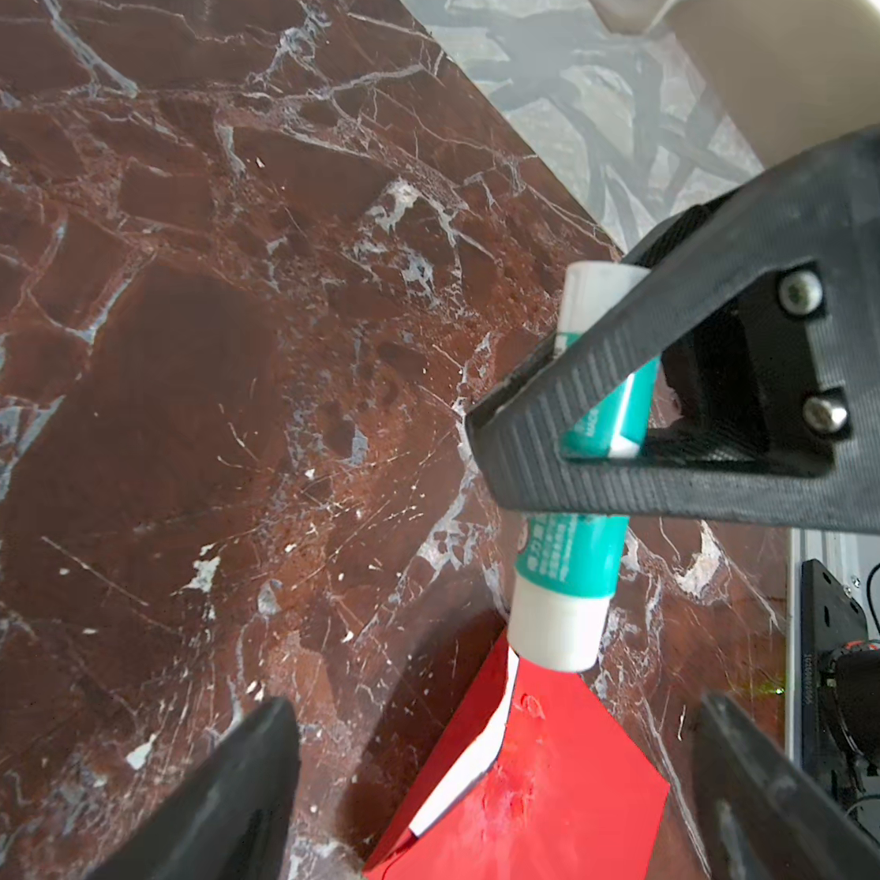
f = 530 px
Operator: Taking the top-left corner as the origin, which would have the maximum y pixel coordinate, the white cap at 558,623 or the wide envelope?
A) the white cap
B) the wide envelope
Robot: B) the wide envelope
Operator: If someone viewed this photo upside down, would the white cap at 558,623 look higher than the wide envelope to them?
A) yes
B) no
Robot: B) no
